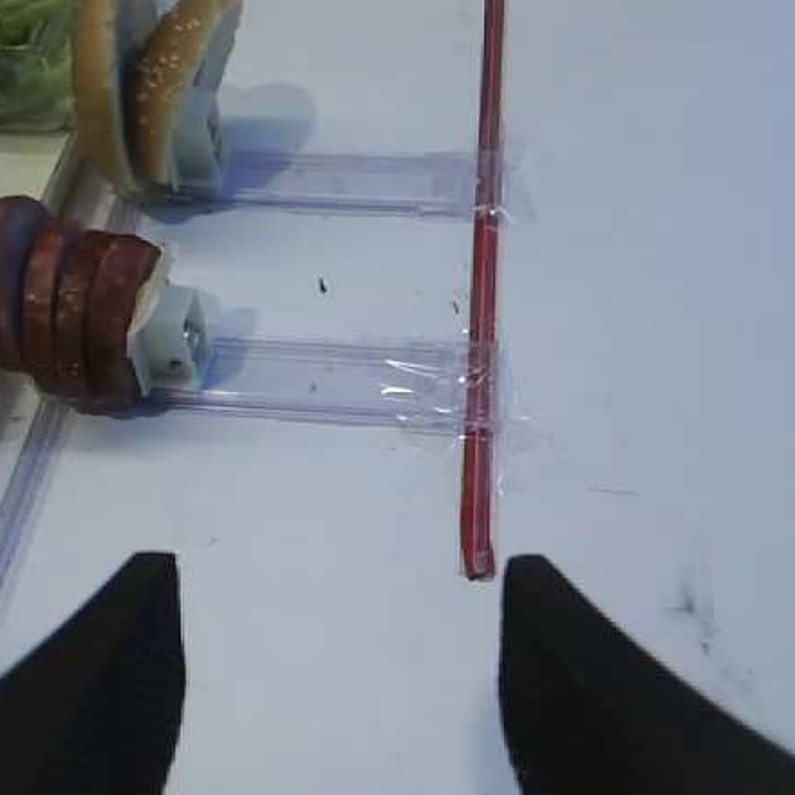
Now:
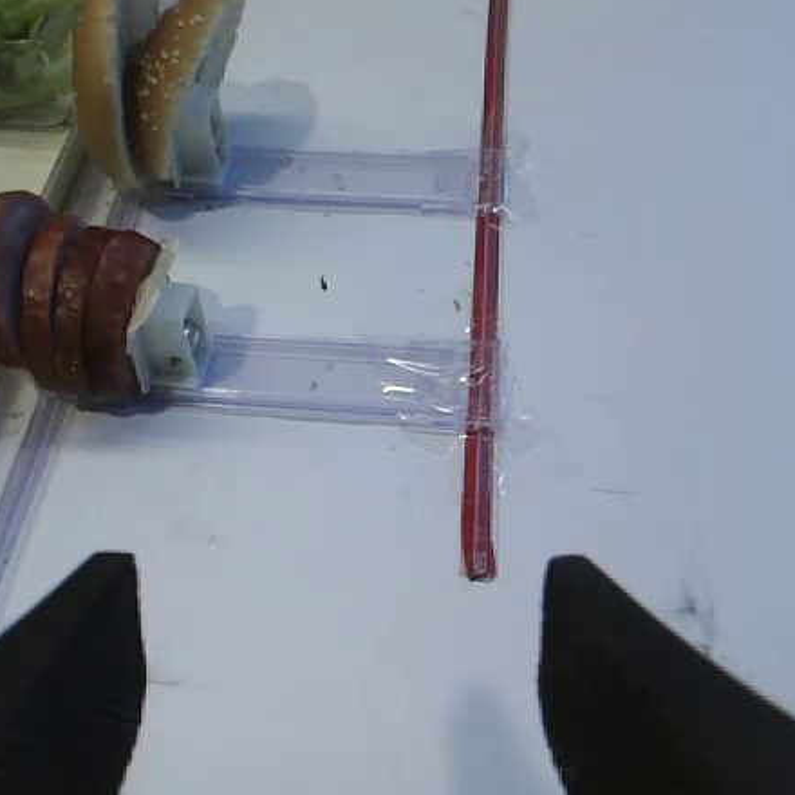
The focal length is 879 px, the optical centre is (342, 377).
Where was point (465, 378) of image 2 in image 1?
[463, 379]
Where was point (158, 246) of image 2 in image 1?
[157, 250]
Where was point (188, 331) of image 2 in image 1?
[188, 334]
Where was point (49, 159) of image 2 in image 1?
[48, 164]
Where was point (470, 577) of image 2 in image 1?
[469, 576]
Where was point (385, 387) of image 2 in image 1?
[384, 389]
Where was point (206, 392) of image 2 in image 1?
[207, 395]
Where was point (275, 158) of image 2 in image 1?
[273, 161]
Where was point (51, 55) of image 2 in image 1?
[50, 60]
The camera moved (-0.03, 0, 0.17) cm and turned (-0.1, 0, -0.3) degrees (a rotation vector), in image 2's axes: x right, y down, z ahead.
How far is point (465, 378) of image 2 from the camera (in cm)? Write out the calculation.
Same point in image 1: (463, 379)
Lens distortion: small
With the camera's turn undone = (463, 379) rotated by (0.1, 0, 0.3) degrees = (463, 378)
Parallax in x = 463 - 465 = -2 px, too small to triangulate
Depth ≈ 34.7 cm
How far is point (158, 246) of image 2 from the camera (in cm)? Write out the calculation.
Same point in image 1: (157, 250)
Lens distortion: small
With the camera's turn undone = (157, 250) rotated by (0.1, 0, 0.3) degrees = (158, 247)
Parallax in y = 247 - 246 = 1 px, too small to triangulate
Depth ≈ 32.5 cm
